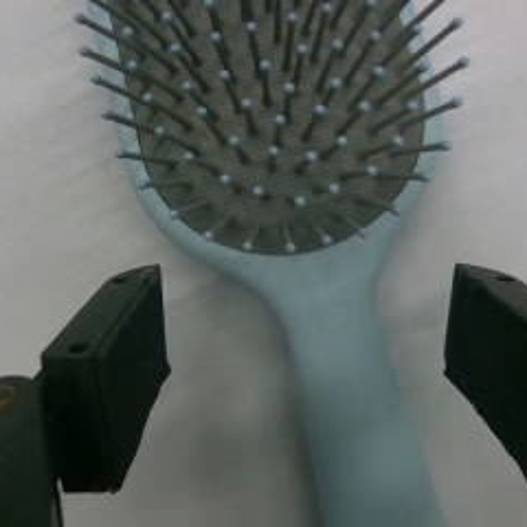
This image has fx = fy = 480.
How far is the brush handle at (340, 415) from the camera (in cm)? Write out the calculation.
Actual size: about 1.9 cm
Edge pixels: (306, 423), (402, 401)
Size in pixels = sqrt((402 - 306)^2 + (423 - 401)^2) = 98 px
Distance from the camera = focal length * actual size / size in pixels = 480 * 1.9 / 98 = 9.3 cm
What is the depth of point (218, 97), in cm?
9.0
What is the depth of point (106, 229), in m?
0.122
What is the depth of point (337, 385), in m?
0.090
